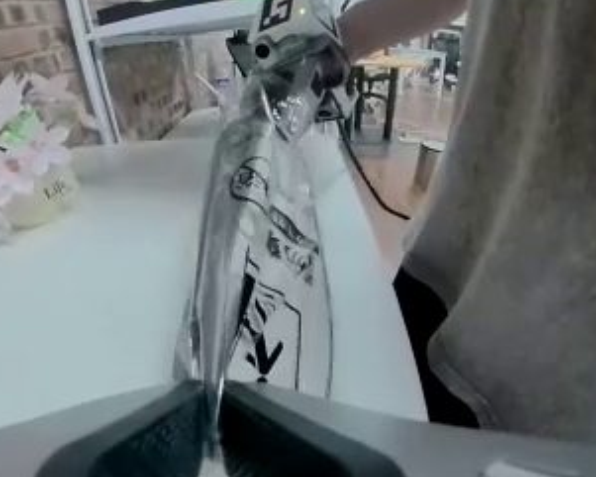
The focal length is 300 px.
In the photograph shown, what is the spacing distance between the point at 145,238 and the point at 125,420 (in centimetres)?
27.0

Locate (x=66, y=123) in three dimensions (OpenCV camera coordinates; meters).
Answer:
(-0.291, -0.154, 0.291)

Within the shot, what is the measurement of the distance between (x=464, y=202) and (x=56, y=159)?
41.1cm

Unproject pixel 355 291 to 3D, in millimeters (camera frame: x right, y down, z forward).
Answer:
(50, 46, 264)

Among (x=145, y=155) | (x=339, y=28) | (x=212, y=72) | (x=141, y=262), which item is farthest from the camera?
(x=212, y=72)

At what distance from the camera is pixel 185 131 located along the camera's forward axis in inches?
44.06

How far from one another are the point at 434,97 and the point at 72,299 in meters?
4.718

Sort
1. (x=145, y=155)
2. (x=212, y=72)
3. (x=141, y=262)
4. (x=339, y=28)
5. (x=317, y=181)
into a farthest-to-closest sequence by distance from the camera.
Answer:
(x=212, y=72), (x=145, y=155), (x=317, y=181), (x=339, y=28), (x=141, y=262)

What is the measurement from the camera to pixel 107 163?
477 mm

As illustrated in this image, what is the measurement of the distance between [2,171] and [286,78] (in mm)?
336

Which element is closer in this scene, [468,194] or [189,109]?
[468,194]

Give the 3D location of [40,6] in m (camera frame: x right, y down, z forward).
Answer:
(-0.524, -0.531, 0.386)

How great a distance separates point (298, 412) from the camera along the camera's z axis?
0.087m

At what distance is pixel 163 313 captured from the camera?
0.224 meters

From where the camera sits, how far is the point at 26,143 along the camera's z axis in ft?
0.750

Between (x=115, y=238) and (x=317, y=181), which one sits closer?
(x=115, y=238)

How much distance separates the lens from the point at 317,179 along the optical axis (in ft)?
1.426

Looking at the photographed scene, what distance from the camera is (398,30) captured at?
335 mm

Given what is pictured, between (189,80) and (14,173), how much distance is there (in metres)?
1.493

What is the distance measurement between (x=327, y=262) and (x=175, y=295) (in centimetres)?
14.5

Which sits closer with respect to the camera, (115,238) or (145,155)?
(115,238)

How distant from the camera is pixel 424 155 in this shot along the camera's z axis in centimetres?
195.0

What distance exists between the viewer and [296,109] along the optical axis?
0.276 m
